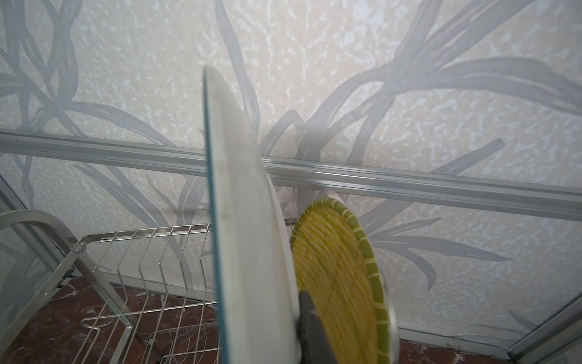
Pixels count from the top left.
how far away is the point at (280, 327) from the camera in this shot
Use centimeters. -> Its depth is about 6.9 cm.
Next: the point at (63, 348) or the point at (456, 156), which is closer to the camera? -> It's the point at (456, 156).
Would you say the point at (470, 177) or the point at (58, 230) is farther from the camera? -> I'd go with the point at (470, 177).
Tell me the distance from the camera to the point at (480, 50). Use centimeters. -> That's 22.5 cm.
